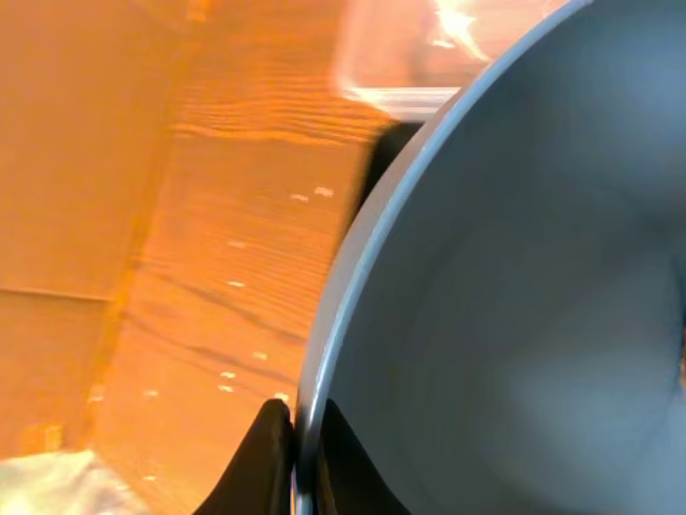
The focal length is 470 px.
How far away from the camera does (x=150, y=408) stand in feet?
1.770

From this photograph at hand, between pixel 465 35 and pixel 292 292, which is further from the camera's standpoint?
pixel 292 292

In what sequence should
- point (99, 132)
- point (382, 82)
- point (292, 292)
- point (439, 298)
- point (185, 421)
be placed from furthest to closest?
point (99, 132) → point (185, 421) → point (292, 292) → point (382, 82) → point (439, 298)

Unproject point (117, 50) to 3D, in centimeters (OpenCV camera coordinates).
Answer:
(-28.0, -25.7, 55.0)

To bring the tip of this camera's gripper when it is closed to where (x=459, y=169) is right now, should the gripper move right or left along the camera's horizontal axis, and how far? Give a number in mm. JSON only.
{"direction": "right", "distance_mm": 40}

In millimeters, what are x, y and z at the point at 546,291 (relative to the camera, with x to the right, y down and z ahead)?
(64, 11, 154)

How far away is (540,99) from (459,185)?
0.030m

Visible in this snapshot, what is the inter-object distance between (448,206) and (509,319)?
0.149 ft

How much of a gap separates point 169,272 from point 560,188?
509 millimetres

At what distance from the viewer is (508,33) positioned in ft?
1.251

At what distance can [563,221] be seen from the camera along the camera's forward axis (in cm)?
15.0

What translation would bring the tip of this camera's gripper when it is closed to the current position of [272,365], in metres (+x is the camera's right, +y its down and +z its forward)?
(-0.060, 0.072, 0.356)

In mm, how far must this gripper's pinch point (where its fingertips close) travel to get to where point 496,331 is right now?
79

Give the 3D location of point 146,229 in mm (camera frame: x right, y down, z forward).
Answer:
(-267, -38, 606)

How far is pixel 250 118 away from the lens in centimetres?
53.2

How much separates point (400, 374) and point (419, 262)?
32 mm

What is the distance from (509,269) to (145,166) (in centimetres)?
56.8

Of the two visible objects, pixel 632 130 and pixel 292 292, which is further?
pixel 292 292

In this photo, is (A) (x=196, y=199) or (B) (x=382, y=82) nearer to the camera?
(B) (x=382, y=82)

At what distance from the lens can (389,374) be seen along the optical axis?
0.132m

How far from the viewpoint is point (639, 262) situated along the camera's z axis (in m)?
0.166

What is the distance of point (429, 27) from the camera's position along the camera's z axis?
0.412 metres

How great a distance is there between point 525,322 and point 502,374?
0.059 feet

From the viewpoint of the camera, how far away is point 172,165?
60.2 centimetres

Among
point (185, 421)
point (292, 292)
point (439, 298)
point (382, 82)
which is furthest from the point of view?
point (185, 421)

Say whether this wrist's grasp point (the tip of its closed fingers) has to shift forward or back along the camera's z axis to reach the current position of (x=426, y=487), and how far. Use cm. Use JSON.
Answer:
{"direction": "forward", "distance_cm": 4.4}

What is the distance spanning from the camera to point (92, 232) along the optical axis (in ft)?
1.840
